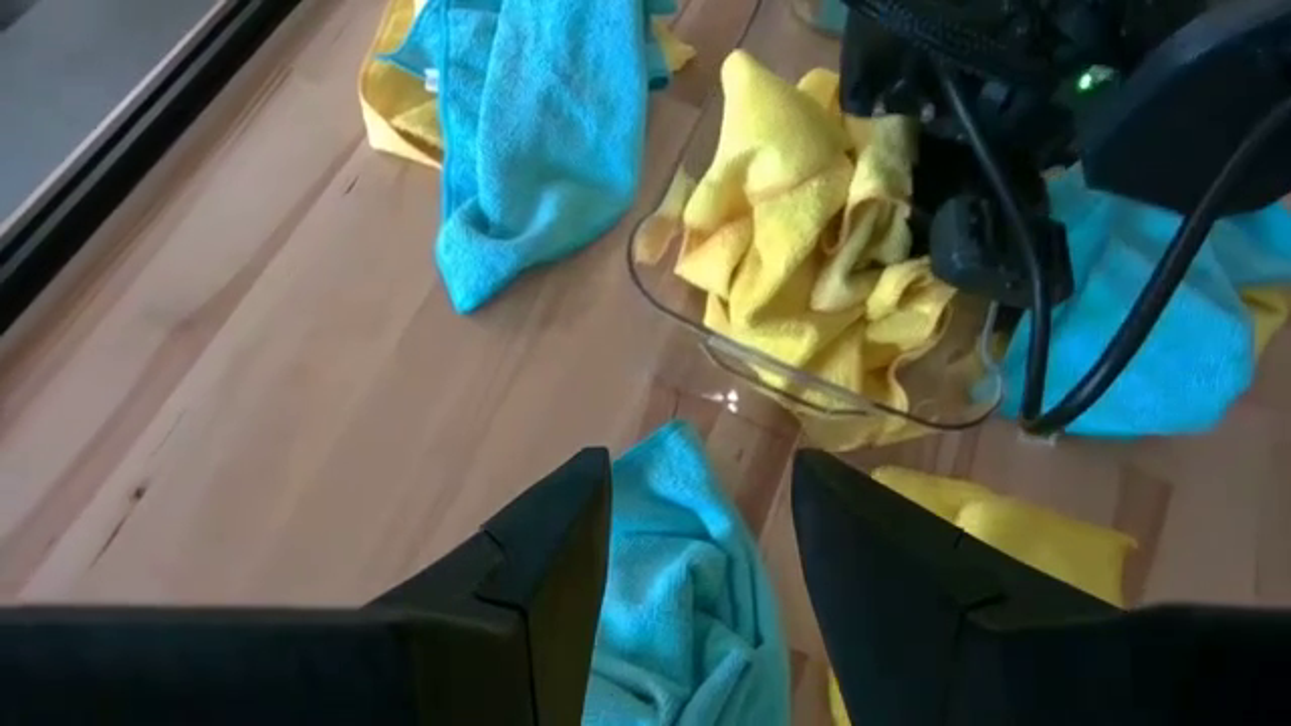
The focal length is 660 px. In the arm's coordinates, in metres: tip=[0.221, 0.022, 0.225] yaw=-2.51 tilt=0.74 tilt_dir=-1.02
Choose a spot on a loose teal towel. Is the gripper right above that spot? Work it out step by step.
Loose teal towel: pixel (676, 587)
Where the gripper would land: (640, 578)
Error right in the image ≈ 0.016 m
Error up in the image ≈ -0.005 m
Image right, in the arm's axes = (cos(yaw), sin(yaw)) = (cos(-2.51), sin(-2.51)) = (-0.807, -0.590)
Image up, in the arm's axes = (-sin(yaw), cos(yaw)) = (0.590, -0.807)
Move = error right × image right + error up × image up = 0.016 × (-0.807, -0.590) + (-0.005) × (0.590, -0.807) = (-0.016, -0.005) m
Target = tip + move = (0.221, 0.022) + (-0.016, -0.005) = (0.205, 0.017) m
Length of the move = √((-0.016)² + (-0.005)²) = 0.017 m
Lined up (within 0.02 m)? 0.017 < 0.02, so yes
